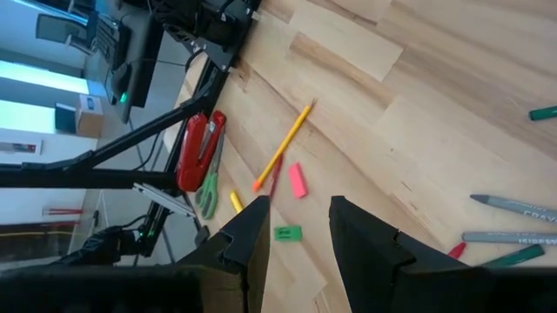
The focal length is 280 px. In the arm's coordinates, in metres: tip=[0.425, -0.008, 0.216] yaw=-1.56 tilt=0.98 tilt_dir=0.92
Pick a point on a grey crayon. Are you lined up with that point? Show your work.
Grey crayon: at (542, 213)
Where the gripper would land, going straight down: (476, 207)
Error right in the image ≈ 0.043 m
Error up in the image ≈ -0.004 m
Image right, in the arm's axes = (cos(yaw), sin(yaw)) = (cos(-1.56), sin(-1.56)) = (0.011, -1.000)
Image up, in the arm's axes = (-sin(yaw), cos(yaw)) = (1.000, 0.011)
Move = error right × image right + error up × image up = 0.043 × (0.011, -1.000) + (-0.004) × (1.000, 0.011) = (-0.004, -0.043) m
Target = tip + move = (0.425, -0.008) + (-0.004, -0.043) = (0.421, -0.051) m
Length of the move = √((-0.004)² + (-0.043)²) = 0.043 m
Lined up (within 0.02 m)? 0.043 ≥ 0.02, so no
